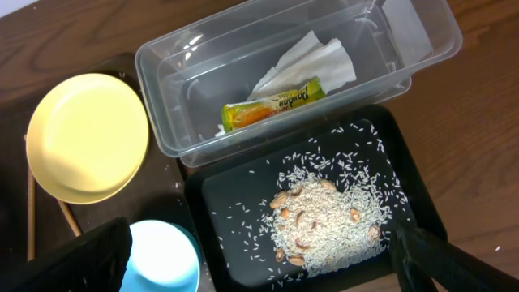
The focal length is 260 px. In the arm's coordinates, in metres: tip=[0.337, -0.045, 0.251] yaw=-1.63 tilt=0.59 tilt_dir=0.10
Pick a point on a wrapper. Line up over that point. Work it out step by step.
Wrapper: pixel (272, 105)
Going straight down, the gripper lands at: (278, 201)
Error right in the picture ≈ -0.006 m
Error up in the picture ≈ 0.120 m
Picture right, in the arm's axes = (cos(yaw), sin(yaw)) = (cos(-1.63), sin(-1.63)) = (-0.059, -0.998)
Picture up, in the arm's axes = (-sin(yaw), cos(yaw)) = (0.998, -0.059)
Move = error right · picture right + error up · picture up = -0.006 · (-0.059, -0.998) + 0.120 · (0.998, -0.059) = (0.120, -0.001) m
Goal = tip + move = (0.337, -0.045) + (0.120, -0.001) = (0.457, -0.046) m
Distance to move = √(0.120² + (-0.001)²) = 0.120 m
Already lined up (within 0.02 m)? 0.120 ≥ 0.02, so no
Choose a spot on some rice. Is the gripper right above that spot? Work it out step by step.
Rice: pixel (325, 219)
Going straight down, the gripper lands at: (278, 201)
Error right in the picture ≈ 0.059 m
Error up in the picture ≈ -0.022 m
Picture right, in the arm's axes = (cos(yaw), sin(yaw)) = (cos(-1.63), sin(-1.63)) = (-0.059, -0.998)
Picture up, in the arm's axes = (-sin(yaw), cos(yaw)) = (0.998, -0.059)
Move = error right · picture right + error up · picture up = 0.059 · (-0.059, -0.998) + (-0.022) · (0.998, -0.059) = (-0.025, -0.058) m
Goal = tip + move = (0.337, -0.045) + (-0.025, -0.058) = (0.312, -0.103) m
Distance to move = √((-0.025)² + (-0.058)²) = 0.063 m
Lined up (within 0.02 m)? 0.063 ≥ 0.02, so no
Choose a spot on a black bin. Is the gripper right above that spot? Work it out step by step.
Black bin: pixel (227, 195)
Going straight down, the gripper lands at: (278, 201)
Error right in the picture ≈ -0.069 m
Error up in the picture ≈ 0.008 m
Picture right, in the arm's axes = (cos(yaw), sin(yaw)) = (cos(-1.63), sin(-1.63)) = (-0.059, -0.998)
Picture up, in the arm's axes = (-sin(yaw), cos(yaw)) = (0.998, -0.059)
Move = error right · picture right + error up · picture up = -0.069 · (-0.059, -0.998) + 0.008 · (0.998, -0.059) = (0.012, 0.068) m
Goal = tip + move = (0.337, -0.045) + (0.012, 0.068) = (0.349, 0.023) m
Distance to move = √(0.012² + 0.068²) = 0.069 m
Lined up (within 0.02 m)? 0.069 ≥ 0.02, so no
